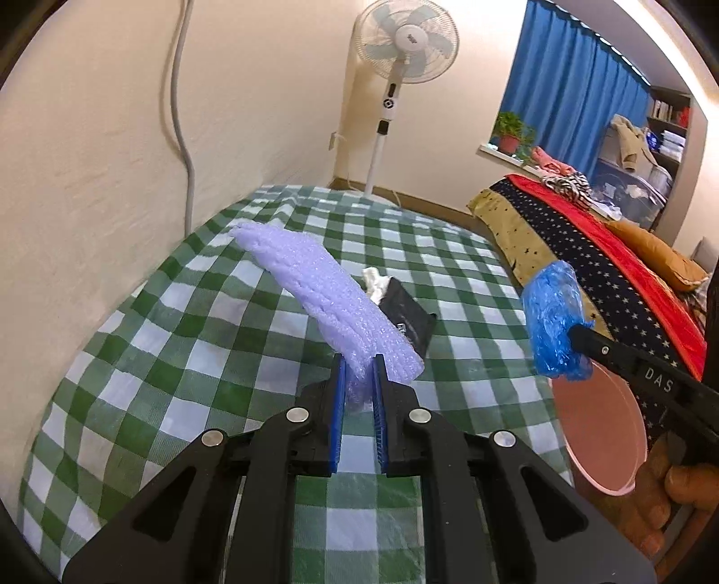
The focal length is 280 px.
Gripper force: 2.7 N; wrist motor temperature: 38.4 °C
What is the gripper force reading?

2.7 N

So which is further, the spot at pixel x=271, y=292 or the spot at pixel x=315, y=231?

The spot at pixel x=315, y=231

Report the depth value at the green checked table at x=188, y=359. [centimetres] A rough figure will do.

19 cm

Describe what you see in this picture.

A gripper holds a strip of pale purple foamy wrap over a surface with a checked cloth, while a hand at the right holds another gripper with a crumpled blue plastic bag, and a fan and a bed are in the background.

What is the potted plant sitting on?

A ledge by the curtain

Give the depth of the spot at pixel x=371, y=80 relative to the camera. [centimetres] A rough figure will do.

113 cm

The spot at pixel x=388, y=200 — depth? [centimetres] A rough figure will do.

149 cm

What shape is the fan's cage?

Round

